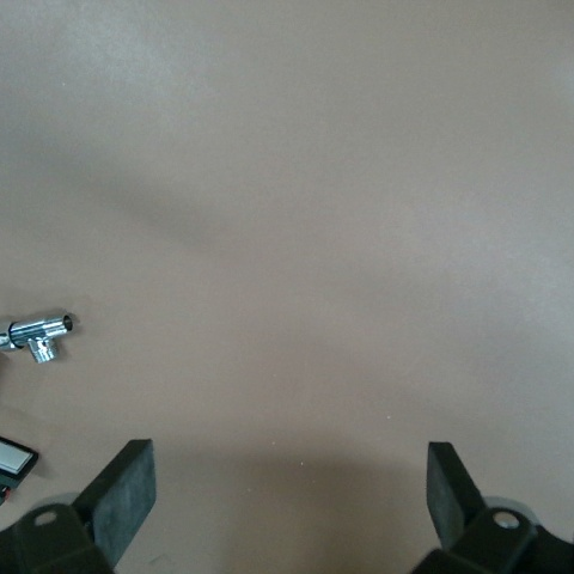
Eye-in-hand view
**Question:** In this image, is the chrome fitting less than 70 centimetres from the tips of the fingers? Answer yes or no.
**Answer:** Yes

